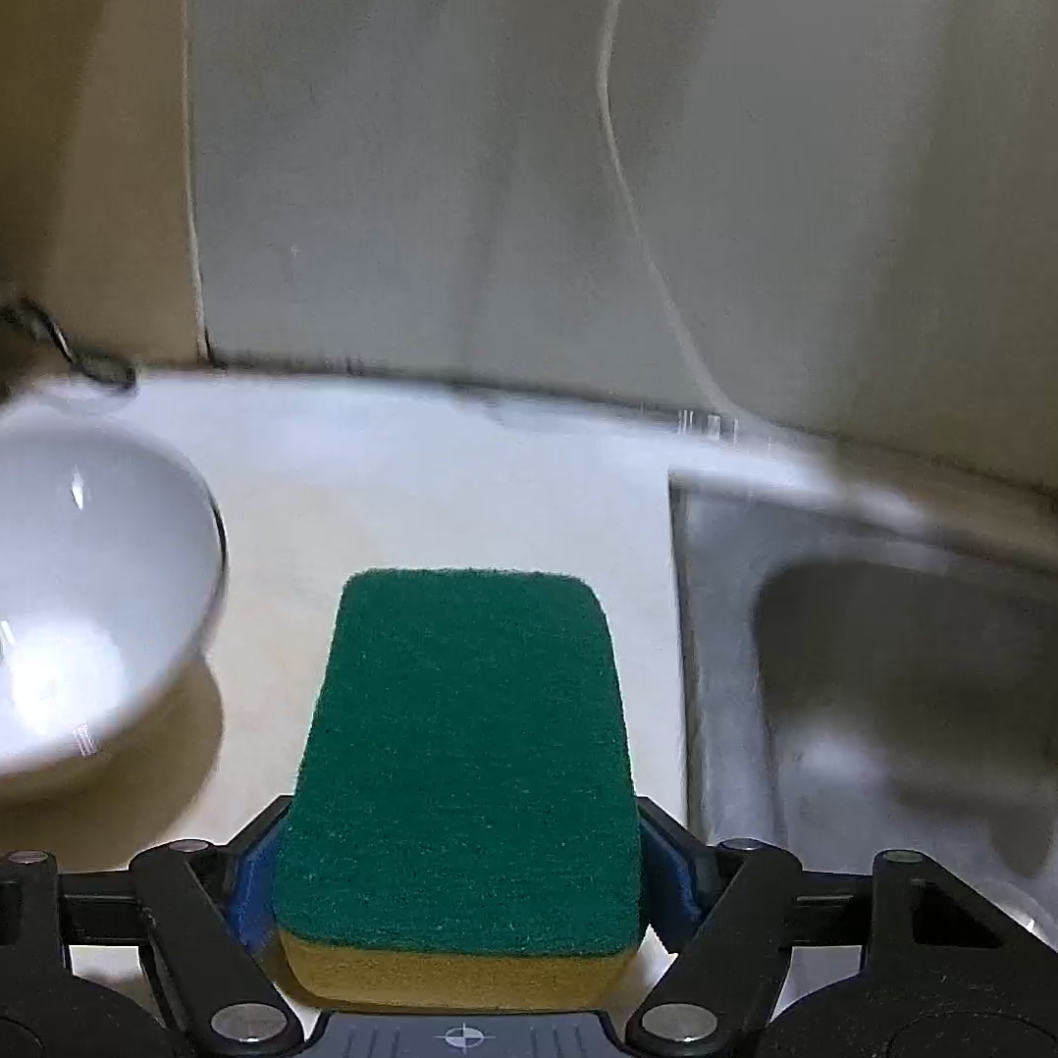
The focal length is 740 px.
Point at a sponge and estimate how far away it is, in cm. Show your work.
Position in the image: (464, 751)
Endpoints: (294, 791), (634, 791)
Span in pixels = 634 - 294 = 340 px
Real span ~ 5.6 cm
Depth = focal length * real span / span in pixels = 740 * 5.6 / 340 = 12.2 cm
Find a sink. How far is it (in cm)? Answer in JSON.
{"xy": [955, 740], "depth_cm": 35.2}
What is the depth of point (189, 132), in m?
0.34
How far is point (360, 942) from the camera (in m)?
0.10
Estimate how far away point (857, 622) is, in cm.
32.8
